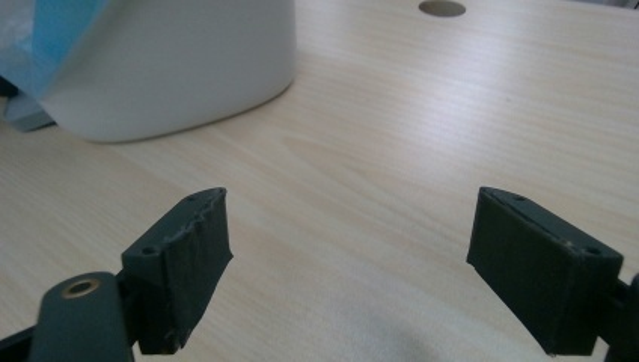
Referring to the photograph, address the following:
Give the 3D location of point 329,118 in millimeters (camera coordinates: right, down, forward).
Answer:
(7, -43, 228)

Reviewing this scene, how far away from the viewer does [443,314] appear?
0.460ft

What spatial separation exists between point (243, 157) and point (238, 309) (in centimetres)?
9.4

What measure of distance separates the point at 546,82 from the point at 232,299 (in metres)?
0.271

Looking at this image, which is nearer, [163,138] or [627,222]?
[627,222]

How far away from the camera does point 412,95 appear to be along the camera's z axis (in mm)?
243

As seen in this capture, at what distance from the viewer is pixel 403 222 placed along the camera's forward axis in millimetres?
171

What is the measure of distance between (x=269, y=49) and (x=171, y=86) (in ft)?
0.218

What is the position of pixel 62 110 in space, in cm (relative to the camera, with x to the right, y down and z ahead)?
(-15.1, -4.1, 19.2)

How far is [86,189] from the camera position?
7.49 inches

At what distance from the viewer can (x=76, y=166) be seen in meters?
0.202

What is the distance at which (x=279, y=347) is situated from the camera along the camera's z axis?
0.437 ft

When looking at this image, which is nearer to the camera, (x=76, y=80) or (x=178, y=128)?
(x=76, y=80)

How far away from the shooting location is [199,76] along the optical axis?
198 millimetres

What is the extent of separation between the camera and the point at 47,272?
157 mm

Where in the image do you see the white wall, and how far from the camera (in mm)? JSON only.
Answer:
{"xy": [189, 68], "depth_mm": 192}

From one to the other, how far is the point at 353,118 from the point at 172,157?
0.121 metres

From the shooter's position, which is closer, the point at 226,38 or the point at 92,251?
the point at 92,251
